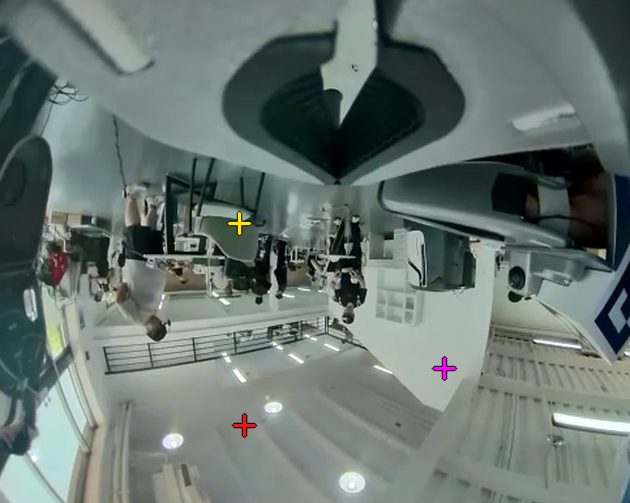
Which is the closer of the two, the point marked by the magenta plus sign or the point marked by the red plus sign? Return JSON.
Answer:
{"result": "point marked by the magenta plus sign"}
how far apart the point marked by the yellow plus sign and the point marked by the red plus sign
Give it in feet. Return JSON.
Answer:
{"result_ft": 20.9}
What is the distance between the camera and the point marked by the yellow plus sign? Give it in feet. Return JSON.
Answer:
{"result_ft": 4.3}
